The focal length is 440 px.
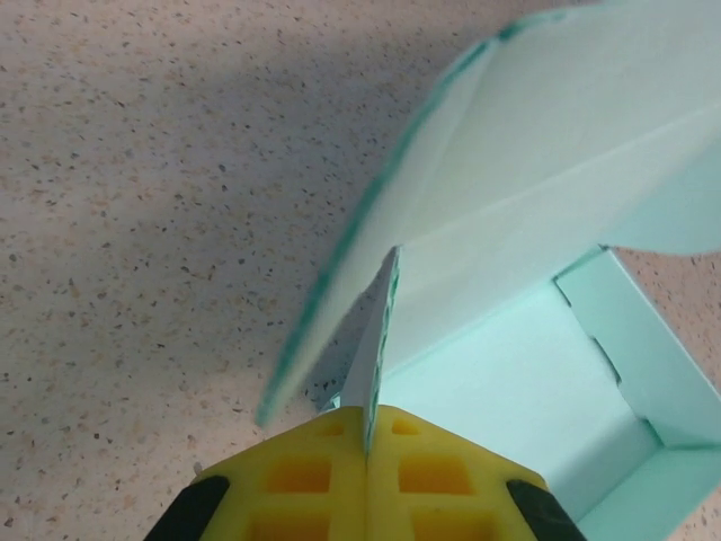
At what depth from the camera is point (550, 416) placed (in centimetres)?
21.5

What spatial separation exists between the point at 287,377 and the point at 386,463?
0.440 feet

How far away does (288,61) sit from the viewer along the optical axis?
0.261 metres

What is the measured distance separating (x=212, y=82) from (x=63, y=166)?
0.088 m

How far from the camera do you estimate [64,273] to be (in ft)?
0.622

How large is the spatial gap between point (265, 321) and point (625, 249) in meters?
0.225

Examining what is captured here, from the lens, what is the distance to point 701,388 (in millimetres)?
192

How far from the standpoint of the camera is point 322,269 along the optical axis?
0.709ft

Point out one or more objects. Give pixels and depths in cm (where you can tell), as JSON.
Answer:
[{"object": "broad panel", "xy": [541, 134]}, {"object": "paper box", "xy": [507, 383], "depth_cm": 21.5}]

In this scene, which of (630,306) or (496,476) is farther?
(630,306)

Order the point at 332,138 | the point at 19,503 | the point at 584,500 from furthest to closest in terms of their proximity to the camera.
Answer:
1. the point at 332,138
2. the point at 584,500
3. the point at 19,503

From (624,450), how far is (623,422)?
0.045ft

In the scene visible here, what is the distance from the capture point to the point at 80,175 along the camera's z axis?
0.206 meters

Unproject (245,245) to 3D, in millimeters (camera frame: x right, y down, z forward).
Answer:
(-56, -12, 214)

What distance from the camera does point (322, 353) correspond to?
0.669 ft

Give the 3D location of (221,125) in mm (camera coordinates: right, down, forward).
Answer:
(-74, -77, 234)

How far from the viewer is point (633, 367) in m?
0.217

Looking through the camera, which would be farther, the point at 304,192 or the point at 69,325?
the point at 304,192
